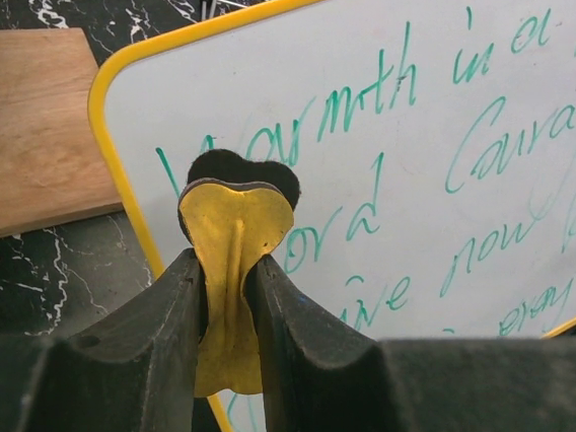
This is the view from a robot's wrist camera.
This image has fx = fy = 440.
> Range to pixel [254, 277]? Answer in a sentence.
Pixel [254, 277] sits about 0.128 m away.
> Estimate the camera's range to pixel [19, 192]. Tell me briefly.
About 0.309 m.
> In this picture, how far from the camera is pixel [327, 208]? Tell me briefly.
Approximately 0.207 m.
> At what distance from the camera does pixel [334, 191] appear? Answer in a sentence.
I'd say 0.206 m.
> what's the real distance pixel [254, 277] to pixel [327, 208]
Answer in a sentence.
It's about 0.086 m.
